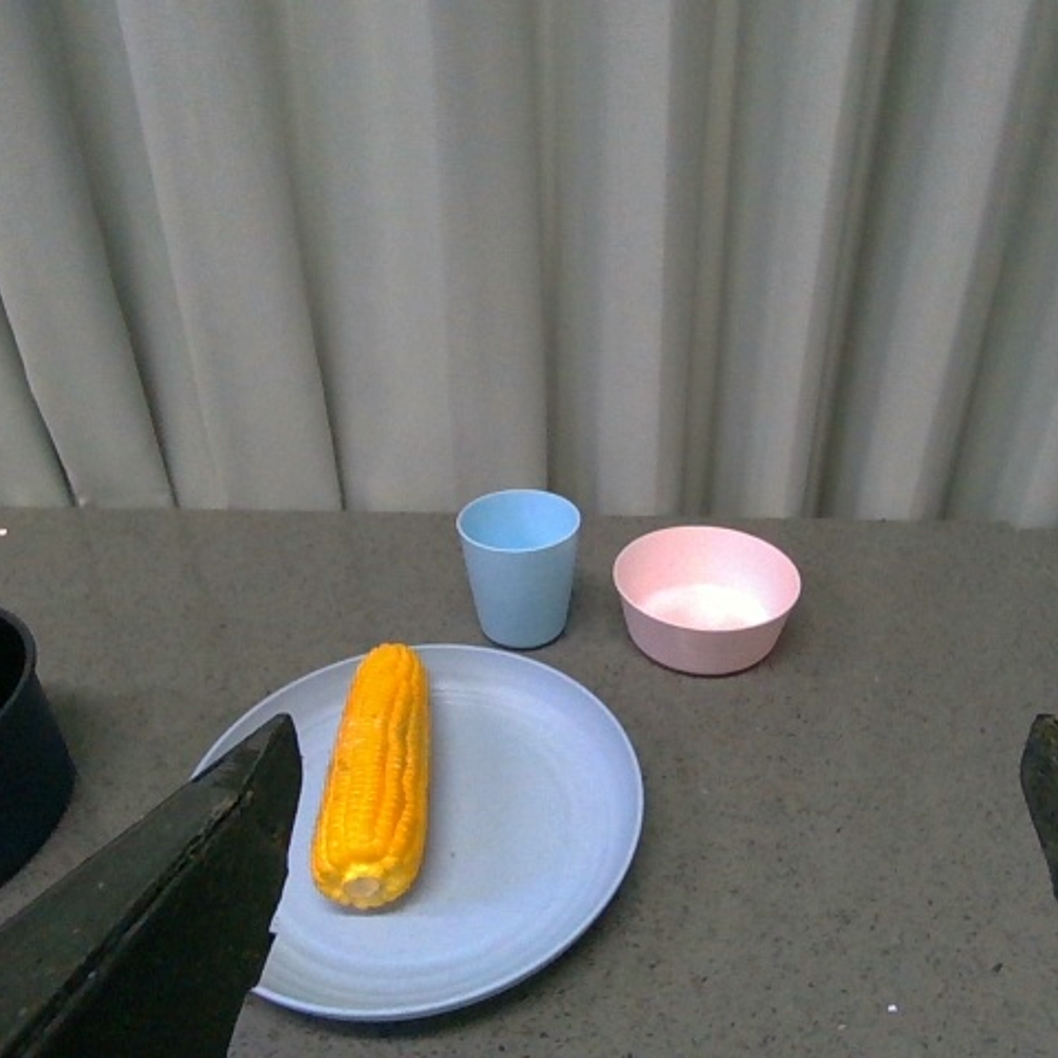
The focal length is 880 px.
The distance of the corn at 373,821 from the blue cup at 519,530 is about 9.8 in.
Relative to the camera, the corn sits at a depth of 15.1 in.
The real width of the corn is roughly 1.8 in.
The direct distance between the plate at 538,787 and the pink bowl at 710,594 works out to 8.4 in.
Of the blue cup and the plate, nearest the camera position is the plate.
